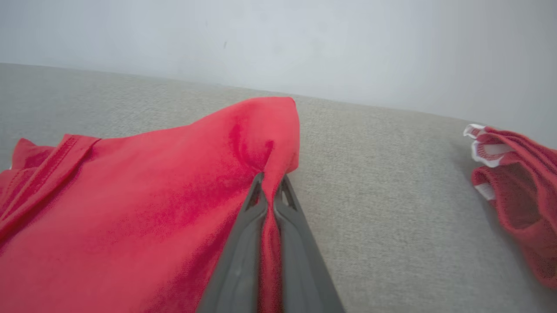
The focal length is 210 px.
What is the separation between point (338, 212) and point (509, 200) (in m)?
0.133

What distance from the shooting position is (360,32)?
362 mm

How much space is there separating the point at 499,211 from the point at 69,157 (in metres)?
0.348

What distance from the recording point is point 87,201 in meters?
0.148

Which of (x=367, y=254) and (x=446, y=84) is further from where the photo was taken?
(x=446, y=84)

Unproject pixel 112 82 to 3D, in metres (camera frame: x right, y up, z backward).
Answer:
(-0.232, 0.128, -0.296)

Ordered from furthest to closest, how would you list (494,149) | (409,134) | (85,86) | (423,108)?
1. (423,108)
2. (85,86)
3. (409,134)
4. (494,149)

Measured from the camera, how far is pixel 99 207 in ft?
0.463

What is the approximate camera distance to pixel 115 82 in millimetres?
296

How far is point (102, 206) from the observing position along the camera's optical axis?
0.142m

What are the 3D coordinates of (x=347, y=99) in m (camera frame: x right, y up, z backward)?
(0.147, 0.154, -0.447)

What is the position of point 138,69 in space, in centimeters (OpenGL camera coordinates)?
(-31.9, 23.8, -48.4)

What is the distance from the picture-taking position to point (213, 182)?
147mm

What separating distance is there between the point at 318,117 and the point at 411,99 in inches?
11.46

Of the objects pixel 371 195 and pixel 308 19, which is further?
pixel 308 19

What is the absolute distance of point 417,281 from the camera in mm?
132

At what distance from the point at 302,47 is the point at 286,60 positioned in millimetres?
38

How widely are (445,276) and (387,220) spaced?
48 mm

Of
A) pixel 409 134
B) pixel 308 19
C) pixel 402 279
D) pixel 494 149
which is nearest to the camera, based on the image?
pixel 402 279

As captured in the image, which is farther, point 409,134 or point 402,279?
point 409,134

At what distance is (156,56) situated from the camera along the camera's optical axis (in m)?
0.456

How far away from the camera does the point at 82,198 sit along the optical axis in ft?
0.495

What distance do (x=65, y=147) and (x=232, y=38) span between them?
34.1 cm
